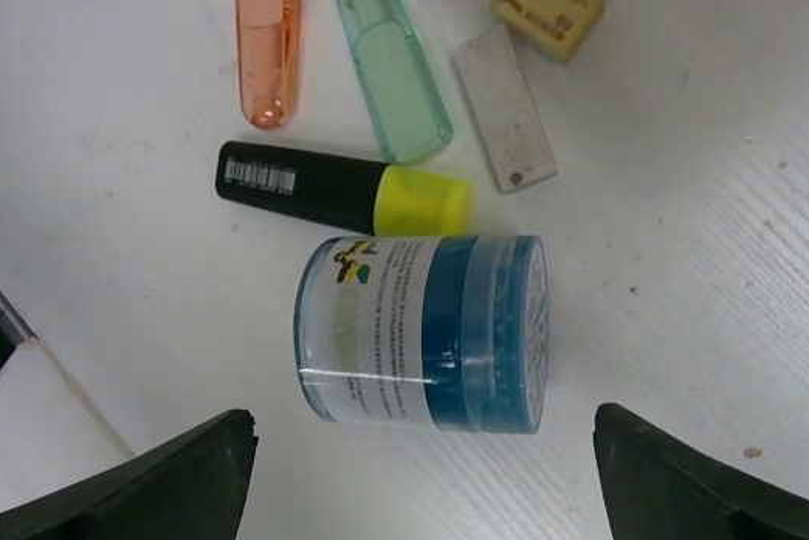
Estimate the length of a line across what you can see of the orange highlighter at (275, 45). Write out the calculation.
Actual size ≈ 2.4 cm
Edges: (237, 45), (298, 45)
Apparent size = 298 - 237 = 61 px
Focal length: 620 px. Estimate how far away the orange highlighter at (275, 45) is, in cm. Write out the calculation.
Depth = focal length · actual size / apparent size = 620 · 2.4 / 61 = 24.4 cm
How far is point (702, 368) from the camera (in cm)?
21.4
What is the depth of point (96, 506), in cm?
8.6
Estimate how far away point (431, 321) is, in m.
0.174
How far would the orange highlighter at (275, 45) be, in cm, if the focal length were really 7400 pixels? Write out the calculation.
Depth = focal length · actual size / apparent size = 7400 · 2.4 / 61 = 291.1 cm
